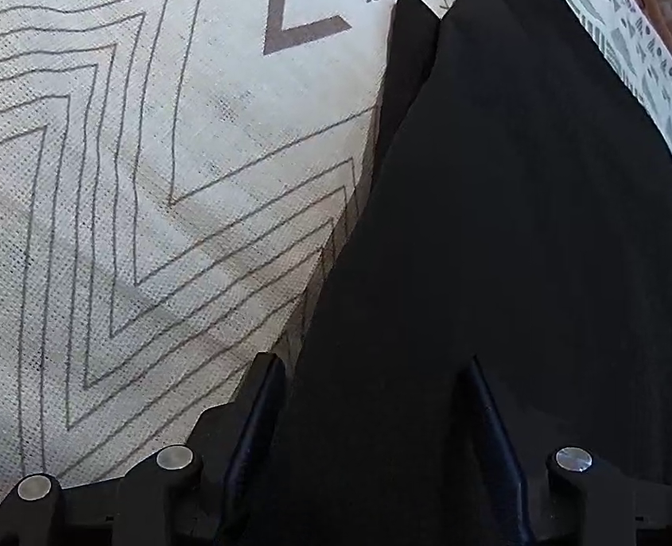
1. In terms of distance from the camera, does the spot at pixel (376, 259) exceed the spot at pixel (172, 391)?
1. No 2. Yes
2
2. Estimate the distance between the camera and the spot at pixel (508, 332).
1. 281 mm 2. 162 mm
2
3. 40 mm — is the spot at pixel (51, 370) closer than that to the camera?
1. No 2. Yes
1
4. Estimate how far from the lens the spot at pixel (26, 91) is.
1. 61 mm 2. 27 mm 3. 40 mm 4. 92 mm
4
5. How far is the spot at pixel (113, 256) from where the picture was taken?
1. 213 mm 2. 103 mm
2
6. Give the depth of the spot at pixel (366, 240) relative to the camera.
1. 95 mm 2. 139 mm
2
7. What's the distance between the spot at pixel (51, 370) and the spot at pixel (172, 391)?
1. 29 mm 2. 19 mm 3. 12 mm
1
